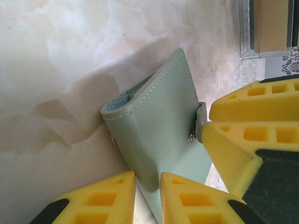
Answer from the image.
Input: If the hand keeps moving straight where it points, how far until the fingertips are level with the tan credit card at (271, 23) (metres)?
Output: 0.212 metres.
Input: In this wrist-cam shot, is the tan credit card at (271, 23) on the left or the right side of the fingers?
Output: Right.
